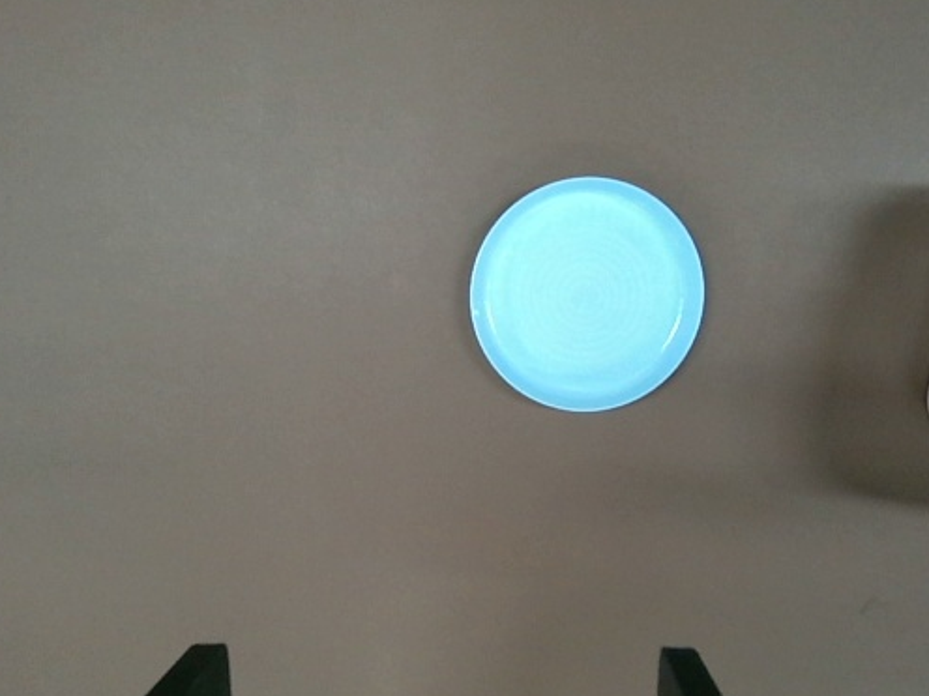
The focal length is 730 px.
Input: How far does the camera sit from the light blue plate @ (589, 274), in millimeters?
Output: 589 mm from the camera.
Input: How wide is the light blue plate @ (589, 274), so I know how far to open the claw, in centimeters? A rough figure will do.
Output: About 19 cm.
